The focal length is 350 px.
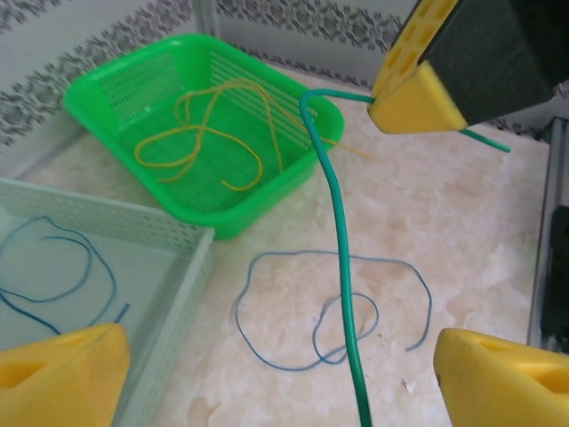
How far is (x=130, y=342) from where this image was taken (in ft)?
1.267

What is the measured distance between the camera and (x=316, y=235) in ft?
1.536

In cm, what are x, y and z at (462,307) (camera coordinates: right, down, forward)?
(21.4, 10.6, 40.4)

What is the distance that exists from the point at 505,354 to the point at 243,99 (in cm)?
57.4

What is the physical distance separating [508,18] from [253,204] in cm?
28.7

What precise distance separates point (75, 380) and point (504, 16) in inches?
6.66

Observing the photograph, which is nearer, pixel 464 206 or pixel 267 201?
pixel 267 201

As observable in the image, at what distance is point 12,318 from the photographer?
404 mm

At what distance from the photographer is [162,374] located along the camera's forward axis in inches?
13.44

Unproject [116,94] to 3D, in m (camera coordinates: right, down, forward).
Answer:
(-0.265, -0.199, 0.568)

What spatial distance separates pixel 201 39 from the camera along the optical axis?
59.1cm

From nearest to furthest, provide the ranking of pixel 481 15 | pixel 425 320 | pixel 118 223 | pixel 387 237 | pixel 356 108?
pixel 481 15
pixel 425 320
pixel 118 223
pixel 387 237
pixel 356 108

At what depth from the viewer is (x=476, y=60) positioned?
131 mm

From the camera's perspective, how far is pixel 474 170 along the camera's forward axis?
0.531 m

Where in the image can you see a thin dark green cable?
(341, 267)

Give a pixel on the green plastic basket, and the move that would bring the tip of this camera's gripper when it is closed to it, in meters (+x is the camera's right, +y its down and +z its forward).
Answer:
(84, 94), offset (-0.293, -0.217, 0.426)

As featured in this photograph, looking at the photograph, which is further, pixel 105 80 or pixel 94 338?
pixel 105 80

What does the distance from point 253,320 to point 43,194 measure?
29.8 cm

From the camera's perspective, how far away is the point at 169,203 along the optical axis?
0.379 m
